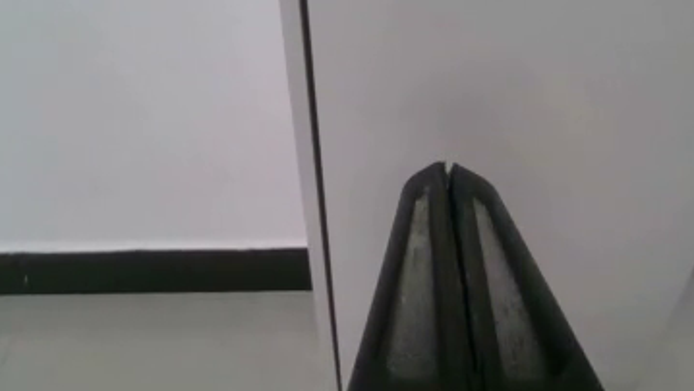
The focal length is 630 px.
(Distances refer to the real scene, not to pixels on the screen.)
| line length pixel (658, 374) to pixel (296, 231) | 38.5 centimeters |
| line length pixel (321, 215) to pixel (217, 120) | 31.2 centimeters |
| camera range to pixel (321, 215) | 33.0 centimeters |
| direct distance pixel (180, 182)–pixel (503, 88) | 44.9 centimeters |
